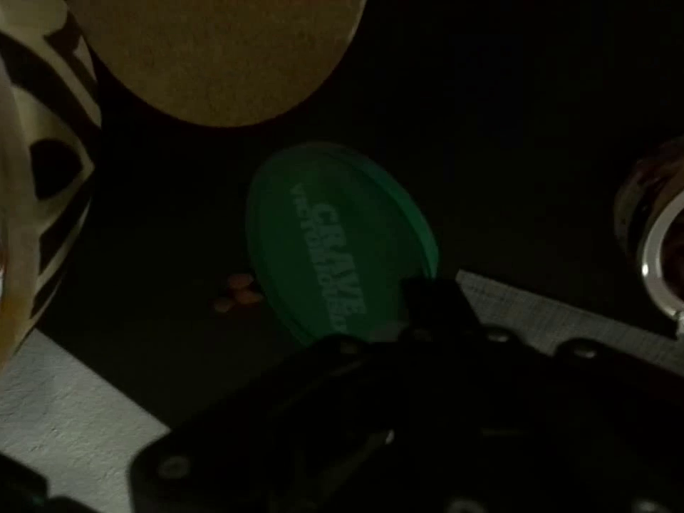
Q1. I'm checking: pixel <475, 303> further than 15 cm from the camera? (yes/no)
A1. yes

Q2. Report the depth value at pixel <671, 215>. (Unit: cm)
A2. 24.0 cm

Q3. Given pixel <126, 88> and pixel <16, 318>, return the one farther from the camera.
A3. pixel <126, 88>

